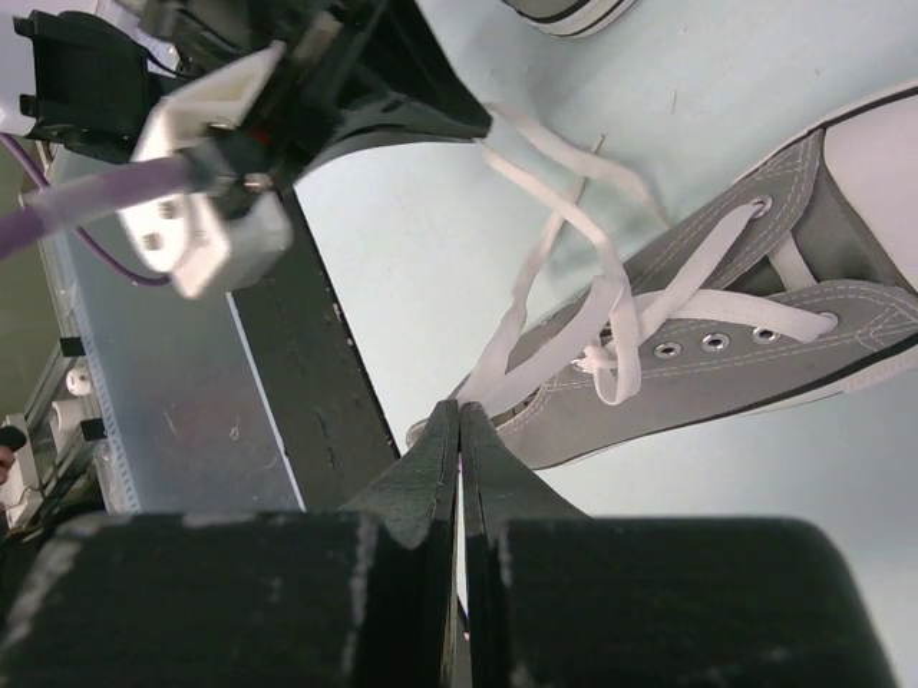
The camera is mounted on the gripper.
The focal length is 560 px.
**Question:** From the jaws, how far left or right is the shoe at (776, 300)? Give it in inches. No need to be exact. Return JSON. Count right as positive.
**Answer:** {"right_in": 4}

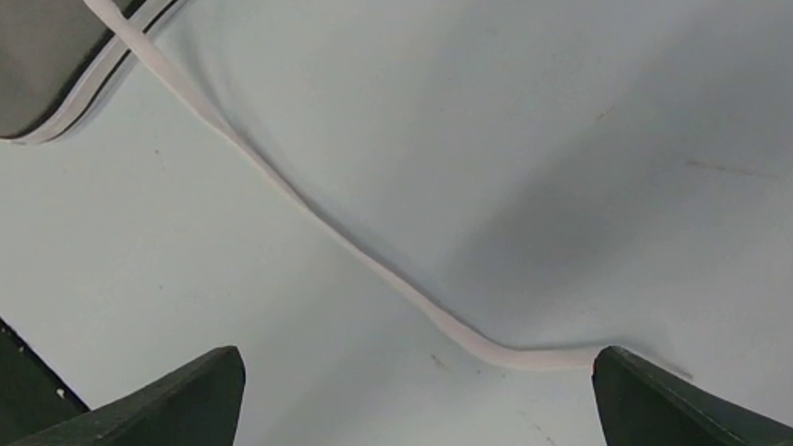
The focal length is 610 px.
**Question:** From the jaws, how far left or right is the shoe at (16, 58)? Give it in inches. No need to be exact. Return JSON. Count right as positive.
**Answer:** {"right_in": -6}

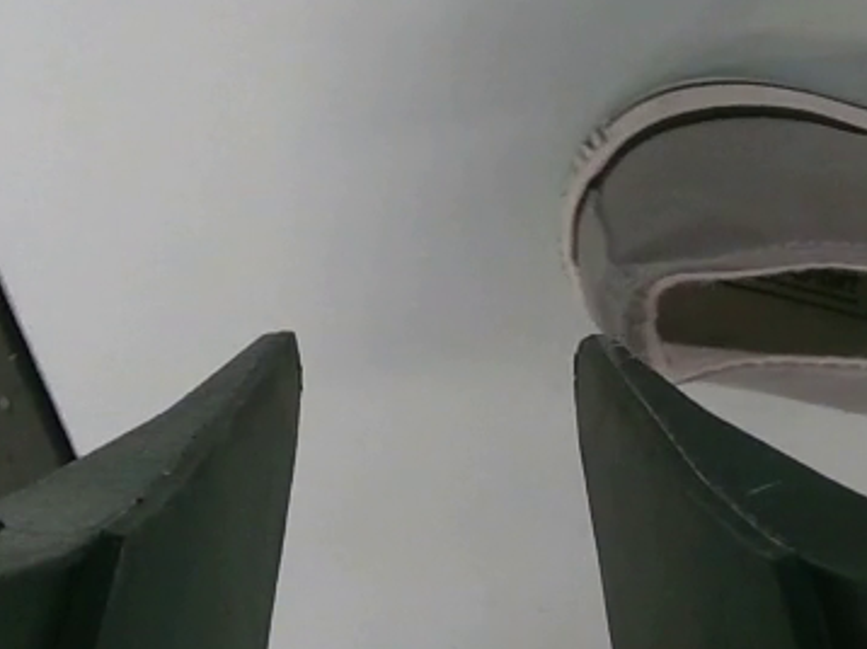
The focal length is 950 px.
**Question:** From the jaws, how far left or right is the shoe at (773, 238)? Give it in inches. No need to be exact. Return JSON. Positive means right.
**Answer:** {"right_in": 2}

